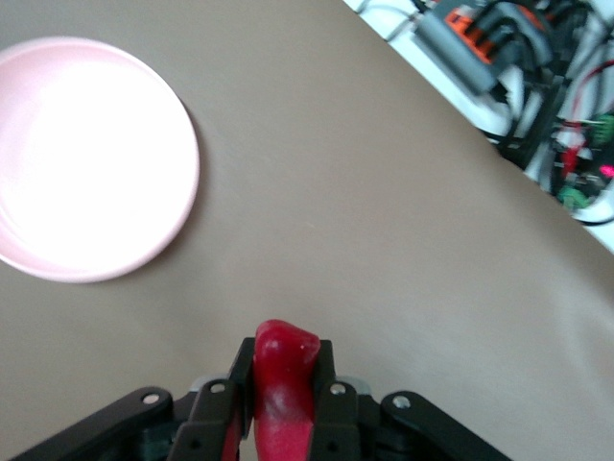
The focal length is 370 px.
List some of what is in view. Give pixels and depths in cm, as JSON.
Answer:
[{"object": "chili", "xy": [282, 380], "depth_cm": 12.8}, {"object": "pink plate", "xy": [86, 157], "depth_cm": 32.3}]

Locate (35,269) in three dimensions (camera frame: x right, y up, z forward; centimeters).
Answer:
(-22.6, -2.9, 30.3)

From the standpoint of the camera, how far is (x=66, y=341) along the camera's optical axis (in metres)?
0.329

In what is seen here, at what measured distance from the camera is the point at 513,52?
0.346 m

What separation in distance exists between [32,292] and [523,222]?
18.55 inches

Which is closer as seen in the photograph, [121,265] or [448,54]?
[121,265]

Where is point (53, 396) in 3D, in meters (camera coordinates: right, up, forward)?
(-0.229, -0.144, 0.328)

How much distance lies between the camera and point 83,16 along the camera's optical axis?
0.329 m

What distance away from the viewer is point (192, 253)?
34.1cm

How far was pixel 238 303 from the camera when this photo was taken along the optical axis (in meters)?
0.347

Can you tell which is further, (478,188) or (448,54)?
(478,188)

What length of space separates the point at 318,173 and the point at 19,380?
32.4 cm

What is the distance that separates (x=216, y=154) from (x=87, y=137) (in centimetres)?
11.1

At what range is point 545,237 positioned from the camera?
1.249 feet

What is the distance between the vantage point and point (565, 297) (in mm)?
384

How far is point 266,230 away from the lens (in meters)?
0.349

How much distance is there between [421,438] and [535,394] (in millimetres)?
369

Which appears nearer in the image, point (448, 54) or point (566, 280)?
point (448, 54)
